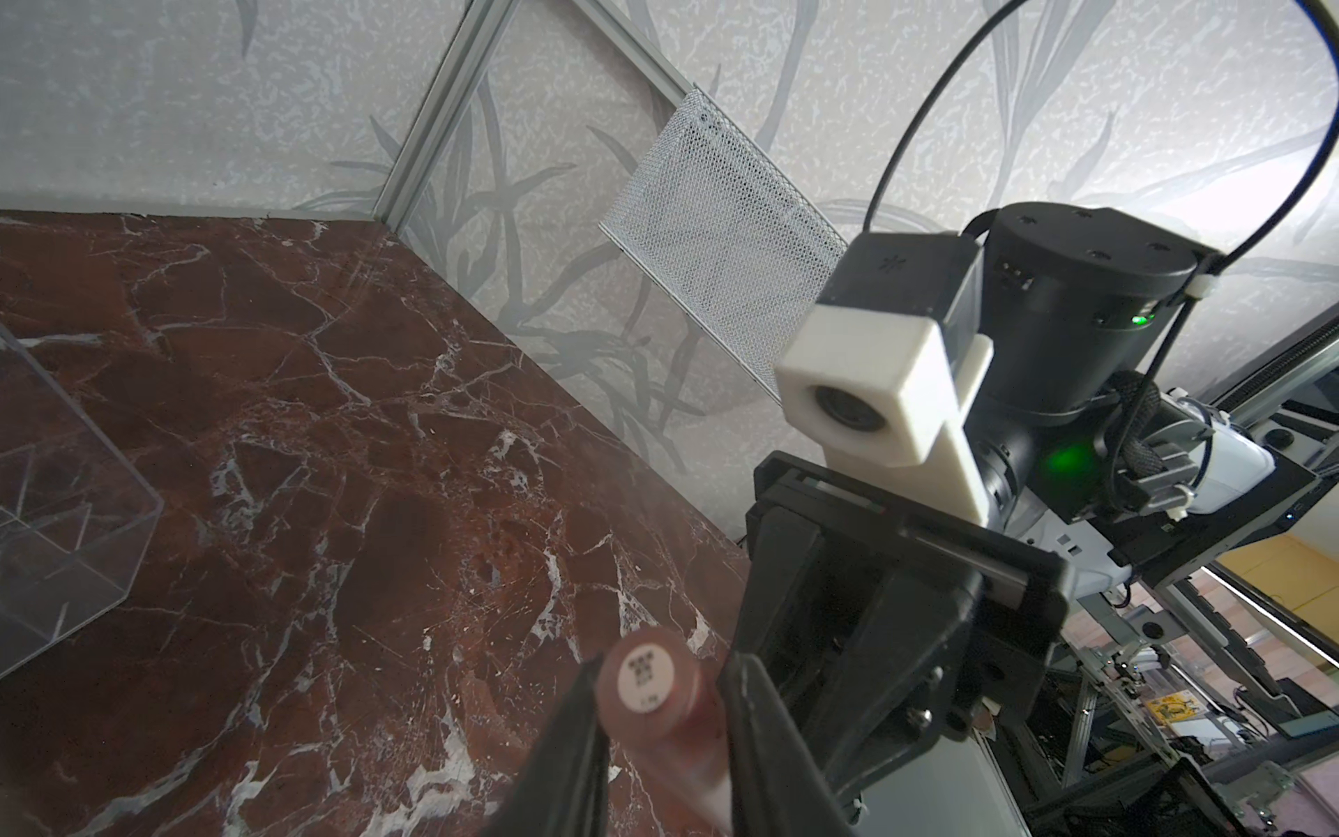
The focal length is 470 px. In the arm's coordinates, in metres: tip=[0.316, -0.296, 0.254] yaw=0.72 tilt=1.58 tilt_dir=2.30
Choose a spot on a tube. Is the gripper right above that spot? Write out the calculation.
Tube: at (647, 670)
Spot straight below the gripper: below the picture
Gap right in the picture ≈ -0.012 m
Gap up in the picture ≈ -0.009 m (as if seen from straight overhead; perspective puts the point's pixel above the landing spot)
Picture right, in the arm's axes = (cos(yaw), sin(yaw)) = (cos(0.72), sin(0.72)) = (0.752, 0.659)
Picture up, in the arm's axes = (-sin(yaw), cos(yaw)) = (-0.659, 0.752)
Move = gap right * picture right + gap up * picture up = -0.012 * (0.752, 0.659) + (-0.009) * (-0.659, 0.752) = (-0.003, -0.015) m
Target = tip + move = (0.316, -0.296) + (-0.003, -0.015) = (0.313, -0.311) m
Distance to move = sqrt((-0.003)^2 + (-0.015)^2) = 0.015 m
Lined up (within 0.02 m)? 0.015 < 0.02, so yes
